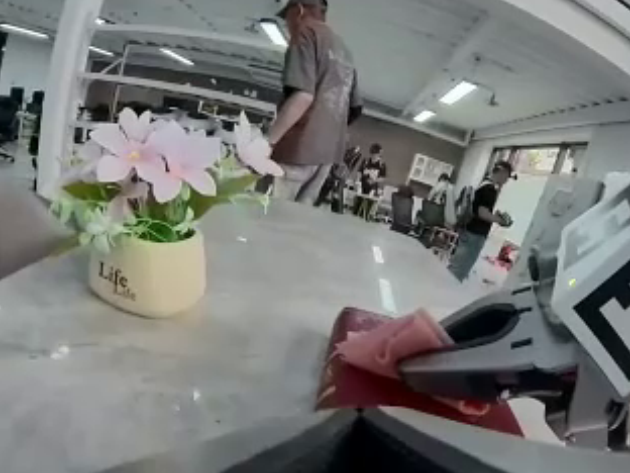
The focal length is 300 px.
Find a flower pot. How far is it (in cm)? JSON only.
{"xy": [150, 279], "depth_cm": 26.1}
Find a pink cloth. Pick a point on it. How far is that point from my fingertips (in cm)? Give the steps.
Where the fingertips would meet: at (371, 399), depth ≈ 11.0 cm
Pink cloth: at (374, 350), depth ≈ 22.0 cm
Forward = object depth - fingertip depth = 22.0 - 11.0 = 11.0 cm
Right of the fingertips ≈ 1.0 cm
Down from the fingertips ≈ 1.5 cm
Distance = √(forward² + right² + down²) = √(11.0² + 1.0² + 1.5²) = 11.1 cm
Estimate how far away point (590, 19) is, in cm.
159.0
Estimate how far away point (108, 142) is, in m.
0.186
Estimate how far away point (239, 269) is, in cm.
43.8
